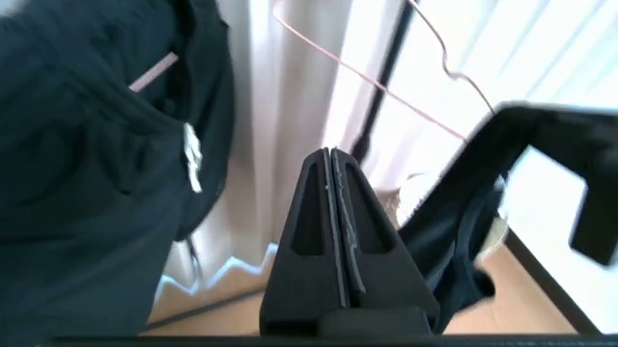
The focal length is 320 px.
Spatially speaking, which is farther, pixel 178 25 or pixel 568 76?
pixel 568 76

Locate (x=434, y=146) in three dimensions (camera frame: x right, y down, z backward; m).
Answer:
(0.445, -0.087, -1.109)

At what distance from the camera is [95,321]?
1.322ft

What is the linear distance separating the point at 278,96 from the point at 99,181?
1.589 ft

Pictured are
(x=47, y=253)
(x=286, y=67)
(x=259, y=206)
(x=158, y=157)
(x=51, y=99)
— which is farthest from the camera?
(x=259, y=206)

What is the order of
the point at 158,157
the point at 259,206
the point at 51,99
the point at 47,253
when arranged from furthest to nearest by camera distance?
the point at 259,206, the point at 158,157, the point at 47,253, the point at 51,99

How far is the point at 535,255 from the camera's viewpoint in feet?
4.544

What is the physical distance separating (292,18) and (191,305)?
1.058 meters

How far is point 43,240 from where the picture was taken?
0.311 m

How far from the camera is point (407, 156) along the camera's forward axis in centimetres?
109.4

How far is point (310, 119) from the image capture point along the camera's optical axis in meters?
0.789

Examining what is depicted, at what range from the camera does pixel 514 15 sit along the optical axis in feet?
2.468

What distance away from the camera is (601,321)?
118.6 cm

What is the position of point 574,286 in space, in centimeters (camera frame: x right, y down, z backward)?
(106.8, 46.4, -125.5)

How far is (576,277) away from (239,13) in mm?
1541

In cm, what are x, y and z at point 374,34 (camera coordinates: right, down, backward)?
(15.0, -30.9, -70.8)

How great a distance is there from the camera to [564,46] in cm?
91.0

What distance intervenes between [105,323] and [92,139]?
0.894 ft

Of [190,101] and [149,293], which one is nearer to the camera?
[190,101]

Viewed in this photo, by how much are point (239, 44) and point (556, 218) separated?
139.8cm

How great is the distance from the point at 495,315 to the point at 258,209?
1.075 metres

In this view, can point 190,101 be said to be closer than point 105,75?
No

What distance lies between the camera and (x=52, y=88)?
0.268m
